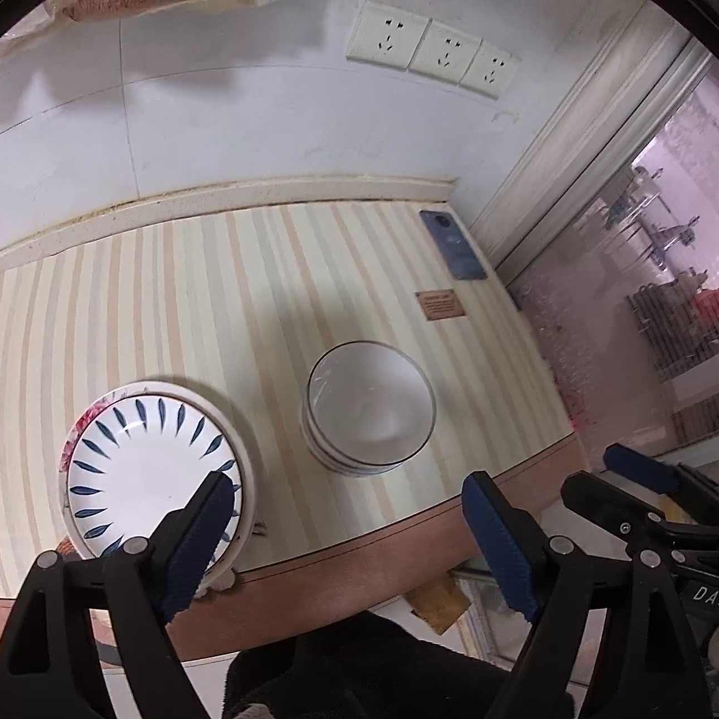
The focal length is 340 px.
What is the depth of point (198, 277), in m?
0.398
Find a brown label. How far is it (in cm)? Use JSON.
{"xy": [438, 304], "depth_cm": 47.7}
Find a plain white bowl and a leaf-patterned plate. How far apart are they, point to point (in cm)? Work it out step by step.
Plain white bowl: pixel (382, 385), depth ≈ 30.3 cm
Leaf-patterned plate: pixel (146, 445), depth ≈ 29.3 cm
Offset across the image ≈ 23.8 cm
Depth offset = 30.3 − 29.3 = 1.0 cm
Straight-line distance = √(offset across the image² + depth offset²) = √(23.8² + 1.0²) = 23.8 cm
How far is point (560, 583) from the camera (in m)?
0.068
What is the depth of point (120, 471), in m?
0.277
